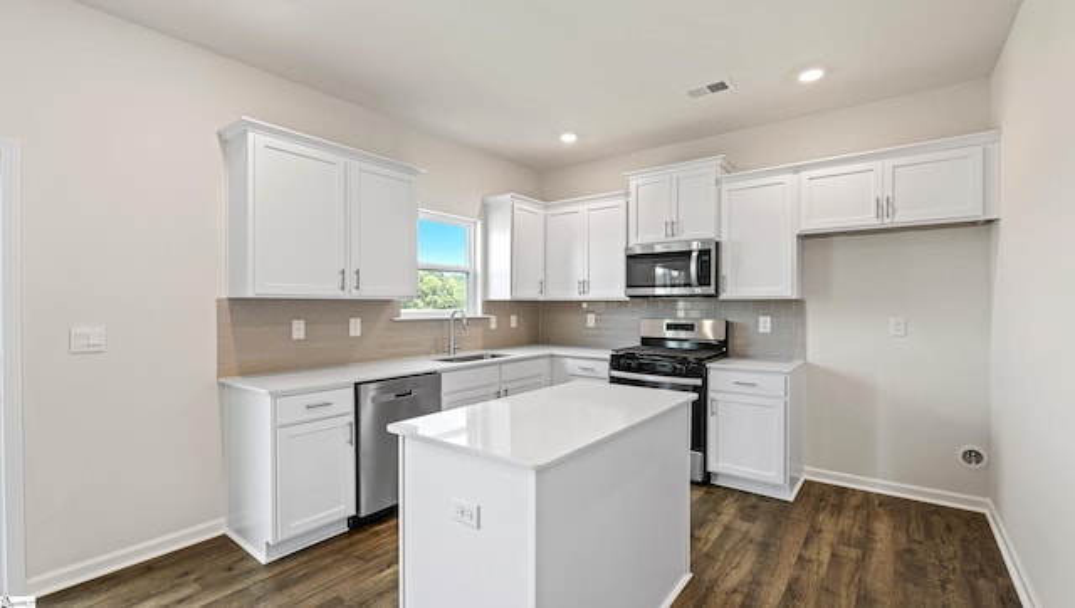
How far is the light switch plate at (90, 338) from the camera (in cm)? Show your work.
Opposite edges: (69, 340), (106, 340)
Physical span ≈ 17.8 cm
Span in the image = 106 − 69 = 37 px
Focal length ≈ 510 px
Depth = focal length × physical span / span in the image = 510 × 17.8 / 37 = 245.4 cm
